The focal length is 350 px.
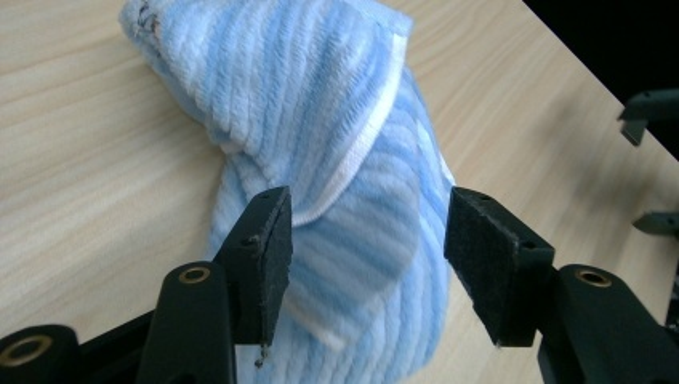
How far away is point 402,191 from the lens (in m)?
0.122

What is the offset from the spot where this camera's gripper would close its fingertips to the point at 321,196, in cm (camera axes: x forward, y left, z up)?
(1.5, 1.6, 0.6)

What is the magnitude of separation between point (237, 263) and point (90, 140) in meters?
0.132

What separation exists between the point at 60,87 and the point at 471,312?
238mm

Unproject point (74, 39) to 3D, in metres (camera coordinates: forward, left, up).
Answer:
(0.171, 0.132, 0.076)

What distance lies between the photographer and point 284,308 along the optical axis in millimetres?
120

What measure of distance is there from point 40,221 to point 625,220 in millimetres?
379

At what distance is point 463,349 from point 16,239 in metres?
0.210

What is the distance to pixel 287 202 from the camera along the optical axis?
10.2 cm

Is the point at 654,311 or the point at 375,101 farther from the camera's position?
the point at 654,311

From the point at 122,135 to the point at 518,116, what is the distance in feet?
0.903

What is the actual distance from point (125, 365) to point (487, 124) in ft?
0.865

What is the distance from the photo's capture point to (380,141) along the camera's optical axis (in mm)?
127

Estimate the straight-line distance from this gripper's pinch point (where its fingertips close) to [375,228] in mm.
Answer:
9

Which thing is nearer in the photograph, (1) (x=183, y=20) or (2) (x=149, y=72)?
(1) (x=183, y=20)

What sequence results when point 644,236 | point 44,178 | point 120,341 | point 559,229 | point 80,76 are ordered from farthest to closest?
point 644,236 > point 559,229 > point 80,76 > point 44,178 > point 120,341

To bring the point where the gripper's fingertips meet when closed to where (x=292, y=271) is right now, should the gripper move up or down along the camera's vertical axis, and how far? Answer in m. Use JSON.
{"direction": "down", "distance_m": 0.021}

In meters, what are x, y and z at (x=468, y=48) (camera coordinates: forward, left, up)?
(0.290, -0.108, 0.120)

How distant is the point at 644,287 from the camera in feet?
0.845

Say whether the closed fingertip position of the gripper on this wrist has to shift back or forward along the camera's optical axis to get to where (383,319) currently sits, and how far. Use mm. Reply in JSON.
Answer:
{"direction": "forward", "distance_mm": 23}

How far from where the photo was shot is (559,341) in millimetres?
63

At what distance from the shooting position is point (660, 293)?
10.30 inches

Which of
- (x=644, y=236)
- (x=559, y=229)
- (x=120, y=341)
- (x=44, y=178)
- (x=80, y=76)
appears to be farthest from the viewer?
(x=644, y=236)

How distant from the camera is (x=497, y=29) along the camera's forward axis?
316mm

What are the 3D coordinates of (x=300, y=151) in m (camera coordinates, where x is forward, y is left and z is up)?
(0.140, 0.016, 0.017)

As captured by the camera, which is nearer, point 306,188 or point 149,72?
point 306,188

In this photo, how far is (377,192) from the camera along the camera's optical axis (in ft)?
0.403
